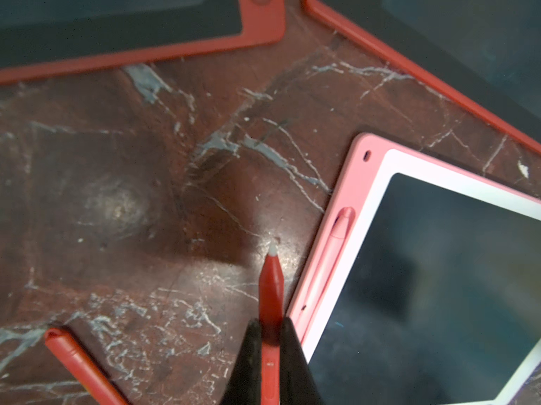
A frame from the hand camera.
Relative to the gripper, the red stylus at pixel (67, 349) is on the left.
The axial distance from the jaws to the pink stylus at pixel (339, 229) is 3 cm.
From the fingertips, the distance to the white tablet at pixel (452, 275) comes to 13 cm.
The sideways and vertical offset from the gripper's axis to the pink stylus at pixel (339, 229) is 3 cm to the right and 2 cm up.
